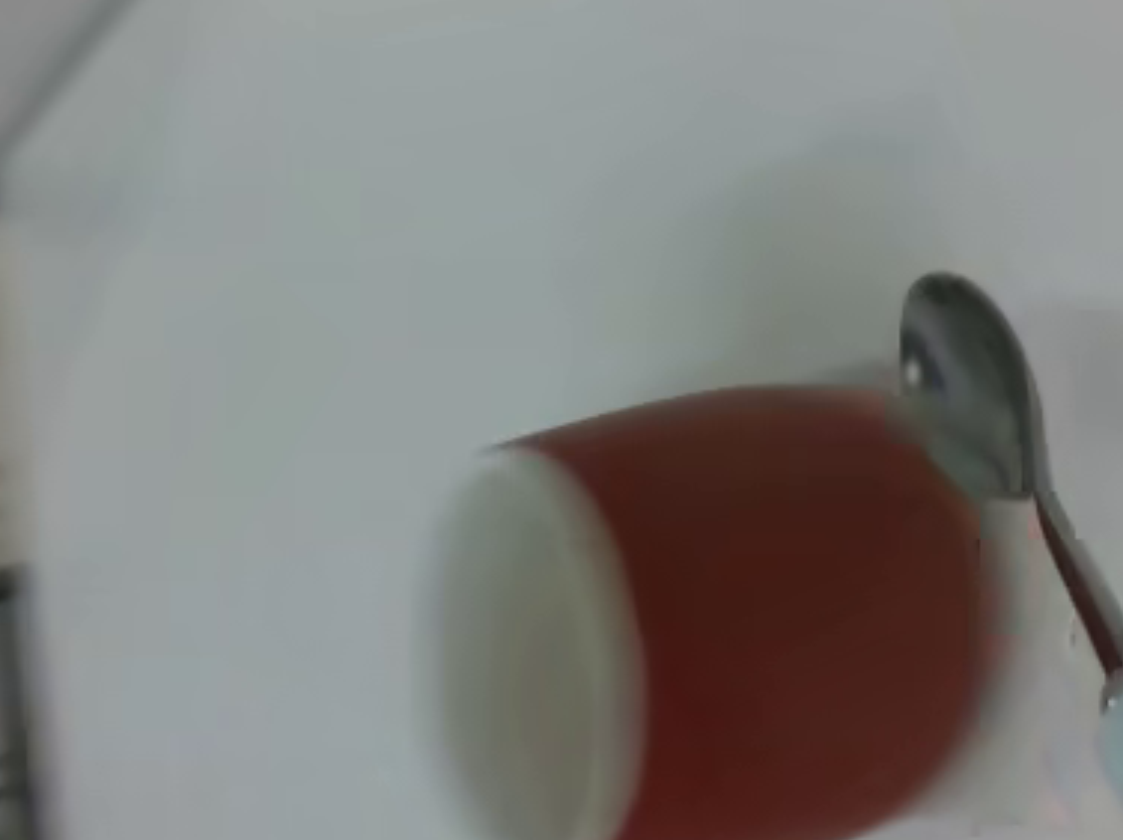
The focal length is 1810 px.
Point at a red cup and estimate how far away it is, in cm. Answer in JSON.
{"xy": [707, 609], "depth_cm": 30.8}
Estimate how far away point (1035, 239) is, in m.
0.331
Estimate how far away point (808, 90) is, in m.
0.380
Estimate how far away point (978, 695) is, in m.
0.350
